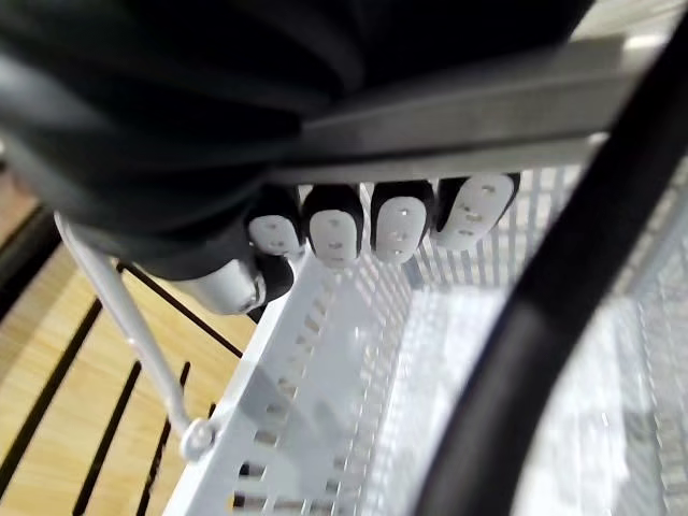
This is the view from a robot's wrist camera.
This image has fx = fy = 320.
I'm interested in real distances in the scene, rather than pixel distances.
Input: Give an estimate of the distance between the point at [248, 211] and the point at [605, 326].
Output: Around 33.9 centimetres.
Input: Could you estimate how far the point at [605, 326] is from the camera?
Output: Around 28.8 centimetres.
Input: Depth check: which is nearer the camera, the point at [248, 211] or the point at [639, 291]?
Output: The point at [248, 211].
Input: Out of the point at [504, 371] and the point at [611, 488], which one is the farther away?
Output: The point at [611, 488].
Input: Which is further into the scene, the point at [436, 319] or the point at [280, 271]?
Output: The point at [436, 319].
